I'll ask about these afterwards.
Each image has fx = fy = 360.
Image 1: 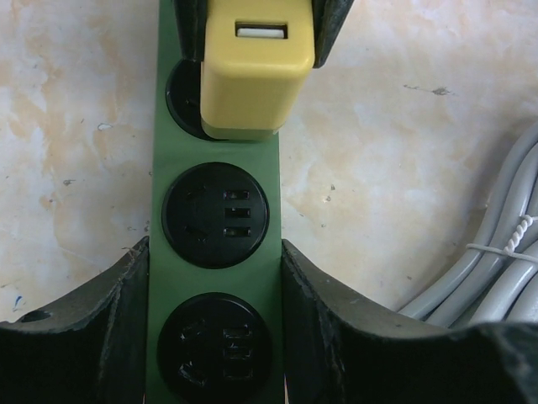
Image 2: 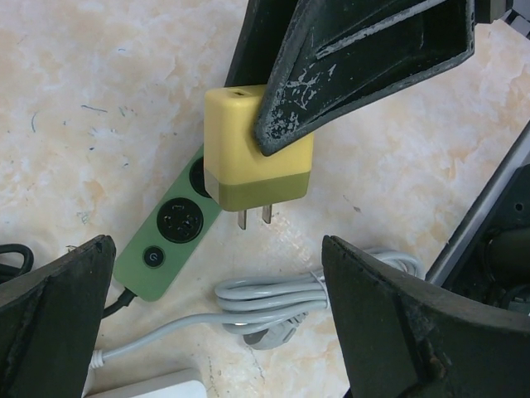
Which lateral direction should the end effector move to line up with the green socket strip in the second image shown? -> left
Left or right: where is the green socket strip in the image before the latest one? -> left
